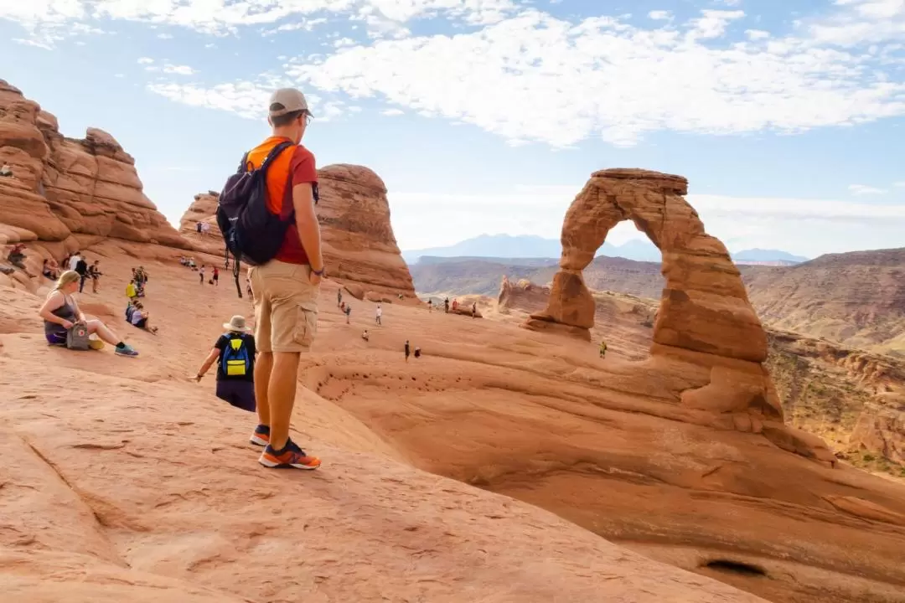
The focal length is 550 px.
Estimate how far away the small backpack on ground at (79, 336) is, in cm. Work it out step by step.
Edge pixels: (78, 322), (78, 350)
Actual size ~ 34.0 cm
Size in pixels = 350 - 322 = 28 px
Distance = focal length * actual size / size in pixels = 550 * 34.0 / 28 = 667.9 cm
